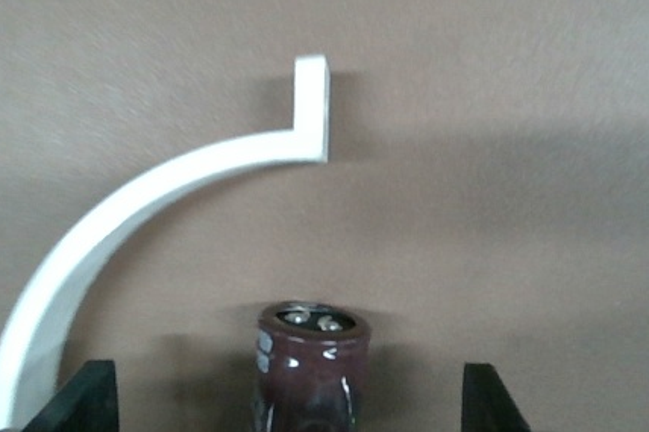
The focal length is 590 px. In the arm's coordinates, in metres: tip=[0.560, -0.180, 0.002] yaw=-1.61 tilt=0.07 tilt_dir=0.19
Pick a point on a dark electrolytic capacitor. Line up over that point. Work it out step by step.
Dark electrolytic capacitor: pixel (310, 411)
Going straight down, the gripper lands at: (289, 395)
Offset right in the picture ≈ 0.007 m
Offset up in the picture ≈ 0.004 m
Picture right, in the arm's axes = (cos(yaw), sin(yaw)) = (cos(-1.61), sin(-1.61)) = (-0.039, -0.999)
Picture up, in the arm's axes = (-sin(yaw), cos(yaw)) = (0.999, -0.039)
Move = offset right × picture right + offset up × picture up = 0.007 × (-0.039, -0.999) + 0.004 × (0.999, -0.039) = (0.004, -0.007) m
Target = tip + move = (0.560, -0.180) + (0.004, -0.007) = (0.564, -0.187) m
Length of the move = √(0.004² + (-0.007)²) = 0.008 m
Lined up to begin with (within 0.02 m)? 0.008 < 0.02, so yes
